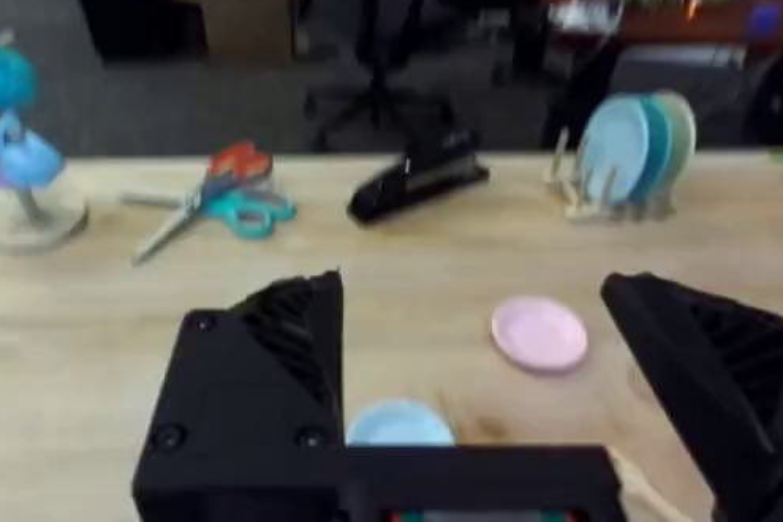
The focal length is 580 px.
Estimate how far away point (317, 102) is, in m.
2.829
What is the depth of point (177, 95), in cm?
286.2
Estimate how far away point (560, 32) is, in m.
1.398
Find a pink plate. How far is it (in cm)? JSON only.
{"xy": [540, 334], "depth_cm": 50.2}
